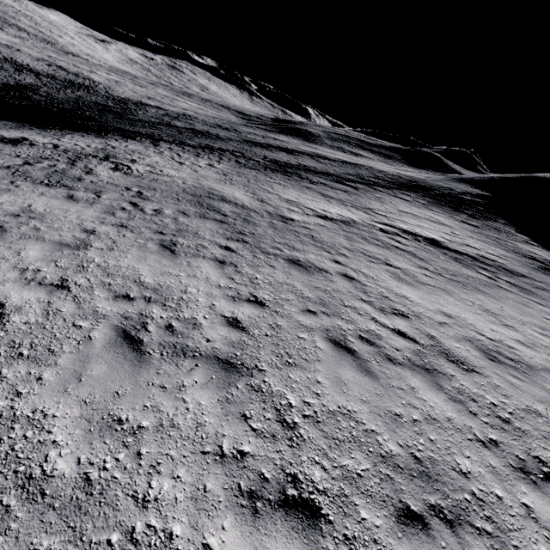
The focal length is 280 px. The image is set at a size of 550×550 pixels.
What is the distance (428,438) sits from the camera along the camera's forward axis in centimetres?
424

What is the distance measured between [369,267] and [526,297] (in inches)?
303

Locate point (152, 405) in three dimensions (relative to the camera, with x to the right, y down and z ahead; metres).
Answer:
(-1.68, 1.78, 3.77)

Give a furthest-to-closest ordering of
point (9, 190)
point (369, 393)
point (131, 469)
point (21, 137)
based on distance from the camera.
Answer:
point (21, 137) > point (9, 190) > point (369, 393) > point (131, 469)

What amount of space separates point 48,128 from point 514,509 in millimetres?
51473

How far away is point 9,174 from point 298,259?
1356cm

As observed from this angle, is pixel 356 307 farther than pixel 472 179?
No

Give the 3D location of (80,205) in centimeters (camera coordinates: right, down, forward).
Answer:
(-727, -258, 1027)

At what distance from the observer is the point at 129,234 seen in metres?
8.76

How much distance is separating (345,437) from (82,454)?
3.30 metres

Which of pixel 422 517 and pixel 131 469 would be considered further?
pixel 422 517

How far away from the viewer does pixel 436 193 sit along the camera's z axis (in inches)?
1373

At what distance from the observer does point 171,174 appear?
1947 cm

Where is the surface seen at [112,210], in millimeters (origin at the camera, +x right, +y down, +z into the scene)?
(-6236, -2485, 10531)

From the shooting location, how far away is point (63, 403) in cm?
353

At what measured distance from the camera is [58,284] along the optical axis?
5.69 m

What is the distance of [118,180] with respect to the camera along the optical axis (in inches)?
591

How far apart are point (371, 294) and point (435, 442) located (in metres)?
4.74

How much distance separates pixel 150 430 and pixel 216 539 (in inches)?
55.0

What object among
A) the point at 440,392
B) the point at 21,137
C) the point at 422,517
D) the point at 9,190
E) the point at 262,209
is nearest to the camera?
the point at 422,517

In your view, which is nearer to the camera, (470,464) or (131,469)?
(131,469)

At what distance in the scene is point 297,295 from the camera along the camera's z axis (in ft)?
24.4

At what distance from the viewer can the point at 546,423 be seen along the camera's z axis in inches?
203
